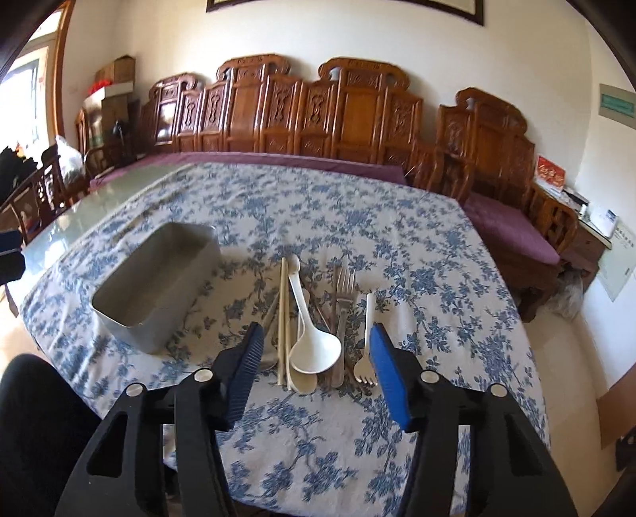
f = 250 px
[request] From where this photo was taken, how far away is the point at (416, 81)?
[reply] 1014 mm
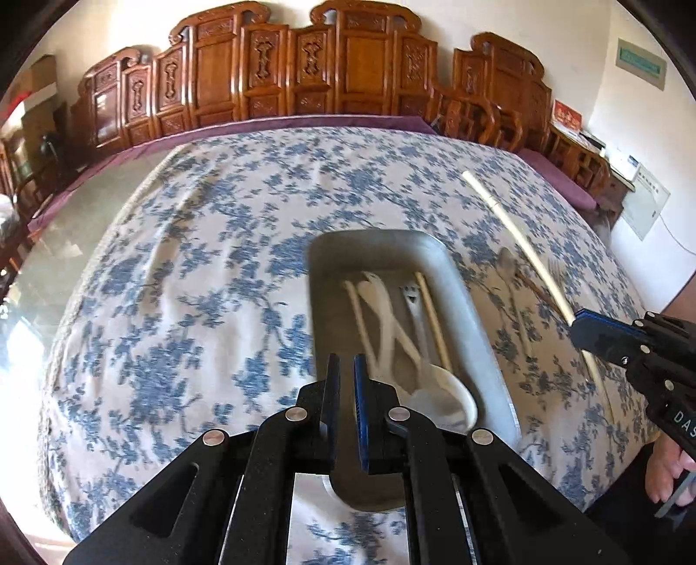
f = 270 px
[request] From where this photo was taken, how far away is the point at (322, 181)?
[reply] 383 mm
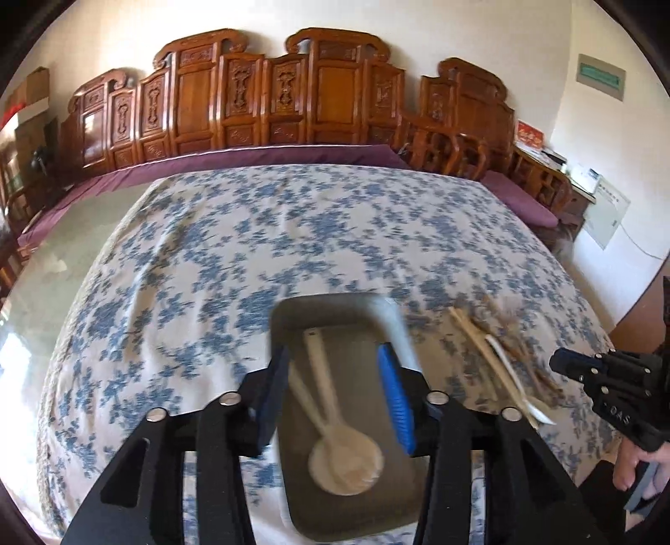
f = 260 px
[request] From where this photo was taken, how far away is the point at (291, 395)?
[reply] 224 mm
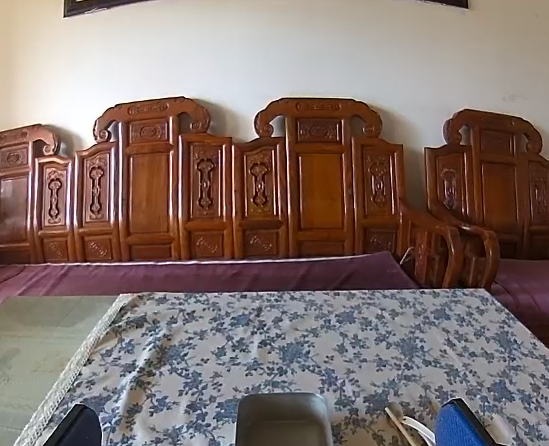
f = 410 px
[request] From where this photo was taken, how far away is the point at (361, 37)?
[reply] 1630 mm
